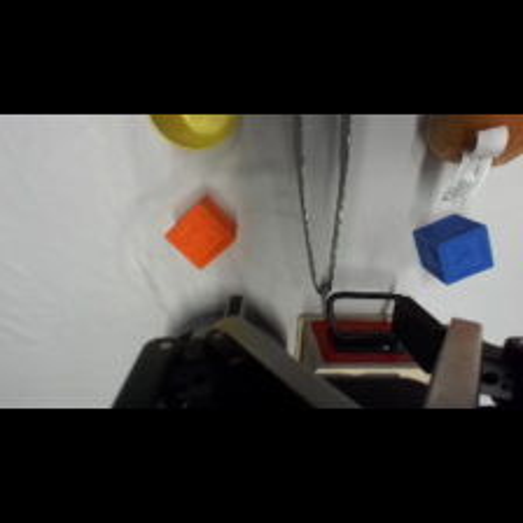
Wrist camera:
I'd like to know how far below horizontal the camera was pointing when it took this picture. Approx. 69°
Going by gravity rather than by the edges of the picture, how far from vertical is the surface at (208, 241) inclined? Approx. 87°
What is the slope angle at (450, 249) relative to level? Approx. 2°
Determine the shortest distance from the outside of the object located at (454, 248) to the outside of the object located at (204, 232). Approx. 22.6cm
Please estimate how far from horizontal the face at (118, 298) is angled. Approx. 0°
